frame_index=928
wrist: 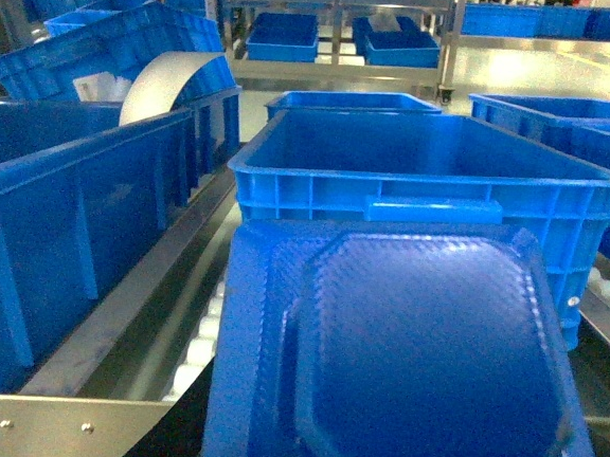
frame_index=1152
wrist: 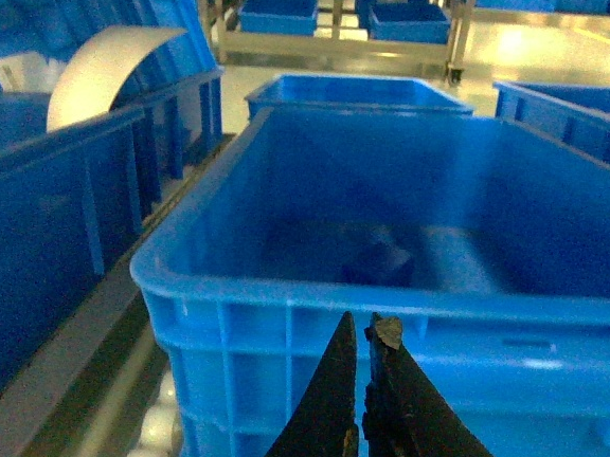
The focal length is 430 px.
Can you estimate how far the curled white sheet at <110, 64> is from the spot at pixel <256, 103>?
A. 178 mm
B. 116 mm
A. 178 mm
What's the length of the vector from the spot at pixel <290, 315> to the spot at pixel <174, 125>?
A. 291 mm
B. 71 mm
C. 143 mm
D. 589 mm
D. 589 mm
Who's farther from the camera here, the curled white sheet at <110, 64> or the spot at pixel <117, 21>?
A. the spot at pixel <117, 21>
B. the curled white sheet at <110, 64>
A. the spot at pixel <117, 21>
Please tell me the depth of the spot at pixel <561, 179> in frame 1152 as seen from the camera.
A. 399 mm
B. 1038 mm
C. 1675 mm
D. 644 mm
A. 399 mm
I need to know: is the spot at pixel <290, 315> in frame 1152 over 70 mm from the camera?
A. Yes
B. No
A. Yes
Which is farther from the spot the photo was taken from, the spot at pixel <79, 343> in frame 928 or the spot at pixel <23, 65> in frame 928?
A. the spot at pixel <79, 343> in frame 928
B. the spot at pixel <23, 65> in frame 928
B. the spot at pixel <23, 65> in frame 928
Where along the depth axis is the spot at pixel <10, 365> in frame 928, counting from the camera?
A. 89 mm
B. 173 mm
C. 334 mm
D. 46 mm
C. 334 mm
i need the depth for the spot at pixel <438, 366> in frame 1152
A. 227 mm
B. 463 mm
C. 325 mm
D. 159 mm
D. 159 mm
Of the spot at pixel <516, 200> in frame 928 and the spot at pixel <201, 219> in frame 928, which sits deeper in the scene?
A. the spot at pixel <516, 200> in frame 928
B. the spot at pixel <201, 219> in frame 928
B. the spot at pixel <201, 219> in frame 928
